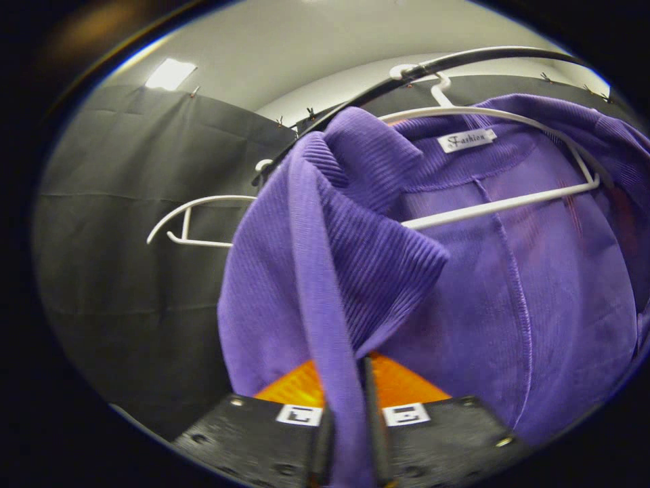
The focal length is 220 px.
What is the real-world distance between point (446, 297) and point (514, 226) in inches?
3.21

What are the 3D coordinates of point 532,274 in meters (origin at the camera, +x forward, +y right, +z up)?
(0.103, 0.152, -0.026)

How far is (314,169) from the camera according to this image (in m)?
0.116

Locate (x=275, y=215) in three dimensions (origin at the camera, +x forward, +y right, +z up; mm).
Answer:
(125, -30, 19)

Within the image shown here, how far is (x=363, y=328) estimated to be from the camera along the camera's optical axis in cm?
12.2

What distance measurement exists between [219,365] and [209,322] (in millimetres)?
170

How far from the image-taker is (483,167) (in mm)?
126

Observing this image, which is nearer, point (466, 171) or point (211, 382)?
point (466, 171)

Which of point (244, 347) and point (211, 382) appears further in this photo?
point (211, 382)

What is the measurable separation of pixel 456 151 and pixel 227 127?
0.956 meters

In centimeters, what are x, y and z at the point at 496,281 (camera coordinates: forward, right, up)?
(12.0, 12.4, -3.2)

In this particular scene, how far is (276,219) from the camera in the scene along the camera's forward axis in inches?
4.91

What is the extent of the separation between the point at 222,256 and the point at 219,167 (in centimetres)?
38.2

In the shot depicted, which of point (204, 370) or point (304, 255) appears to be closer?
point (304, 255)

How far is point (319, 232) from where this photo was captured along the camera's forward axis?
0.349 feet

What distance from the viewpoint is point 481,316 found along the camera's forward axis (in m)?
0.121

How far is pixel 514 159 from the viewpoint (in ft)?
0.368

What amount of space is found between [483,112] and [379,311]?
19.4 cm

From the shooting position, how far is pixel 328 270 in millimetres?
103

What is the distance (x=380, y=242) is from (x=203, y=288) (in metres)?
0.658

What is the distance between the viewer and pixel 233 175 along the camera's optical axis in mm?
757
